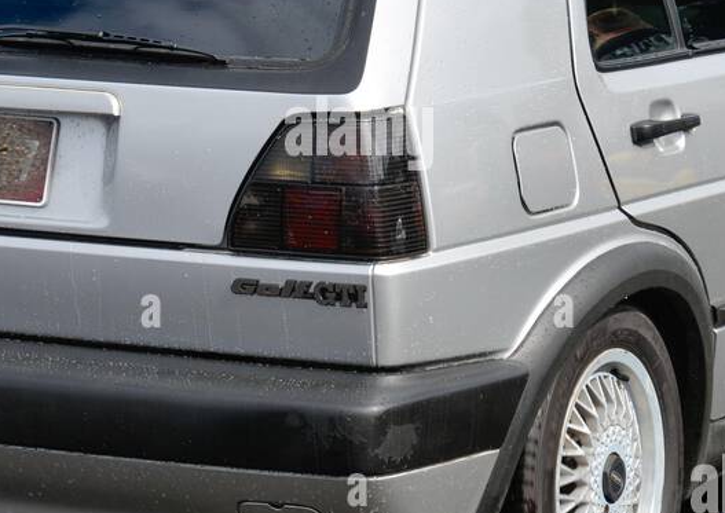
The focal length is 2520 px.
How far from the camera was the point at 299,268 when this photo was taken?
12.5ft

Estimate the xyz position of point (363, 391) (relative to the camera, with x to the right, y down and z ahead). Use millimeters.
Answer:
(2, 202, 3781)

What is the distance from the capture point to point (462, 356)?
392cm

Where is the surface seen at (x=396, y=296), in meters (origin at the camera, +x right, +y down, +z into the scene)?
(0.05, 0.06, 3.79)

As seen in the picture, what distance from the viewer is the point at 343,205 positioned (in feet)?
12.5

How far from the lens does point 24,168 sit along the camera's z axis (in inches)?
158

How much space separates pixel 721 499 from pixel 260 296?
1701 millimetres

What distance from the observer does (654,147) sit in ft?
14.3

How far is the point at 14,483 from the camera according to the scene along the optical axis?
3.97 metres

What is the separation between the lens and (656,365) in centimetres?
442

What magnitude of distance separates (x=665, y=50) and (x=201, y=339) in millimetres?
1112

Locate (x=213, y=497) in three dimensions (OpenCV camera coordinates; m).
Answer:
(-0.23, 0.37, 3.85)

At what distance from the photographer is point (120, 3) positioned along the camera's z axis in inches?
159

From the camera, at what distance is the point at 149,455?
3.86 metres

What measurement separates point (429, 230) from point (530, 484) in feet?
1.66

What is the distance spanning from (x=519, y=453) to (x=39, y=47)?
1.01 meters

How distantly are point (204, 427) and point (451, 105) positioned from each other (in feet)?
2.07

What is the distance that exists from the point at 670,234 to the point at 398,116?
0.77 m
